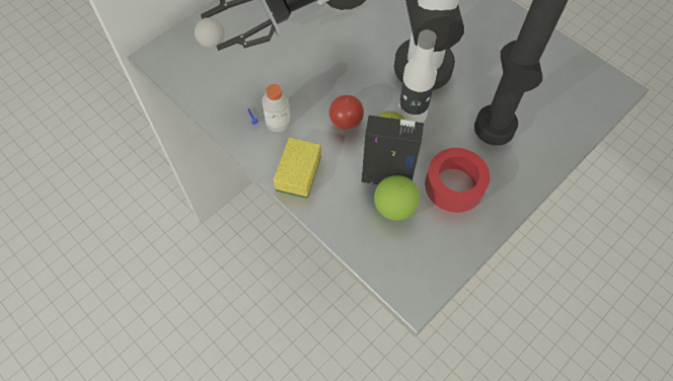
lens-to-point at (572,193) distance (mm)	2120
the ball near (209,32) depth (from camera) (mm)	1090
the box near (390,148) distance to camera (mm)	1015
